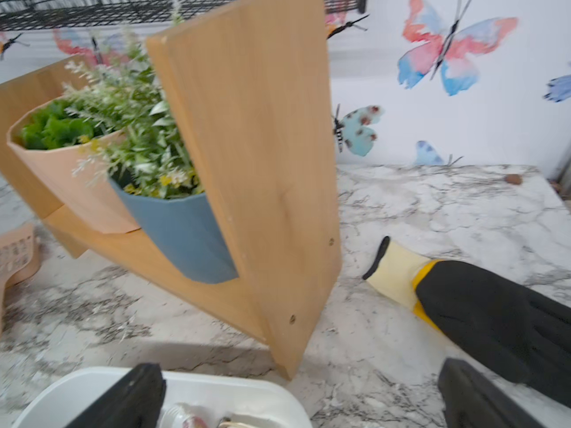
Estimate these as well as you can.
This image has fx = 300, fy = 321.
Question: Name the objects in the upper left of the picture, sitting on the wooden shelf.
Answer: Two potted plants

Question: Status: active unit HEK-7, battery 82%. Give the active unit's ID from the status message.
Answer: HEK-7

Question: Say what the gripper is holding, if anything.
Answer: Nothing

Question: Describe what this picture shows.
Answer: A wooden stand holding two potted plants sits on a marble-patterned surface, with a white tray in front, a black and yellow item to the right and butterfly decorations on the white wall behind.

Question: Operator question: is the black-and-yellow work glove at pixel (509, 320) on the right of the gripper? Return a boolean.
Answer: true

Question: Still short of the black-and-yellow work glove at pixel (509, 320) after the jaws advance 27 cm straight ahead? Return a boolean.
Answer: false

